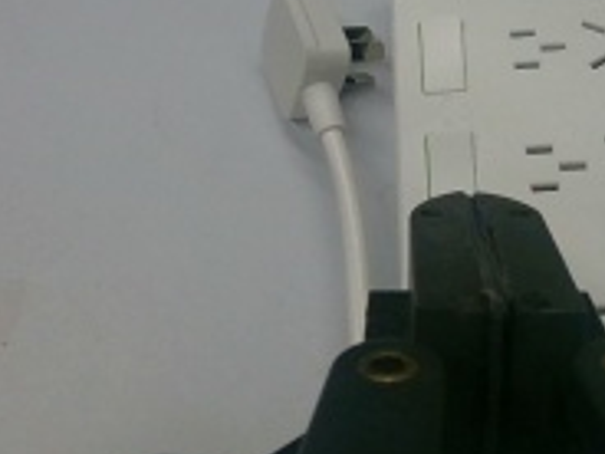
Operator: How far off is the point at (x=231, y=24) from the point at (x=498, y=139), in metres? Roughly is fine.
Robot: Approx. 0.12 metres.
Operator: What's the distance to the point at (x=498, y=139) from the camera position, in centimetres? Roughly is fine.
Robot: Approx. 21 centimetres.
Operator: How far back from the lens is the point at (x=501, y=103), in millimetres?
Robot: Approx. 212 millimetres.
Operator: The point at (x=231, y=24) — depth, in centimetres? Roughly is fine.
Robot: Approx. 28 centimetres.
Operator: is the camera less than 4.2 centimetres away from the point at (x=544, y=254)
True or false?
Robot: False.
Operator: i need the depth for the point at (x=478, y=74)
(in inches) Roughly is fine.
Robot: Approx. 9 inches.
